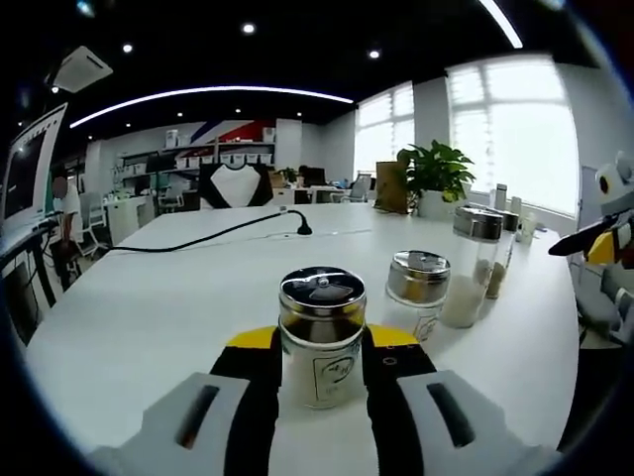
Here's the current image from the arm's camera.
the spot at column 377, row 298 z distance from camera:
24.2 cm
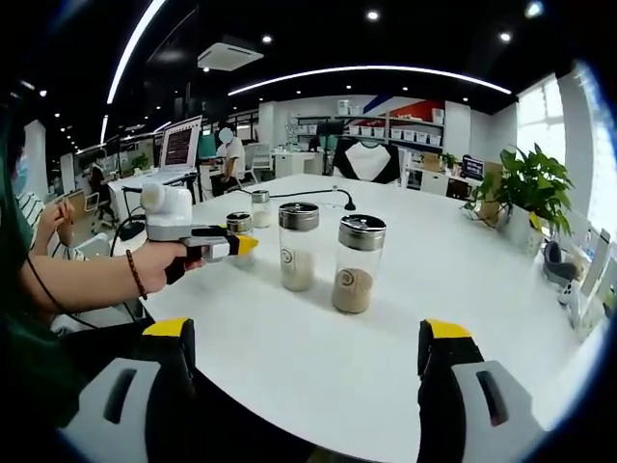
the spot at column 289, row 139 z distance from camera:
563.3 cm
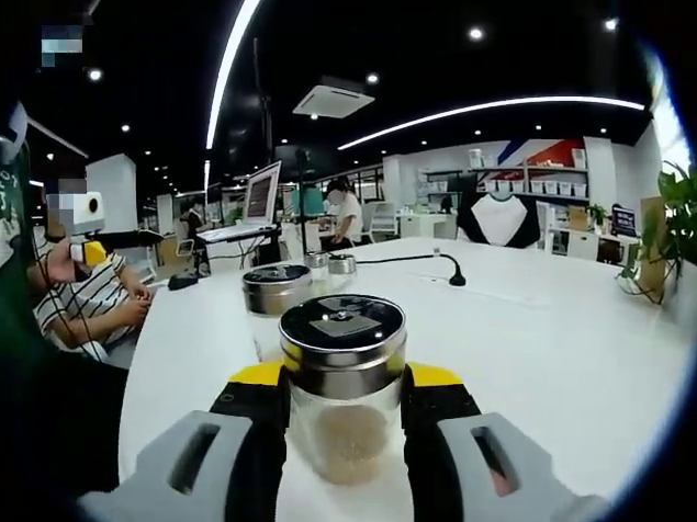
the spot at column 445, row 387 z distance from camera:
7.5 cm
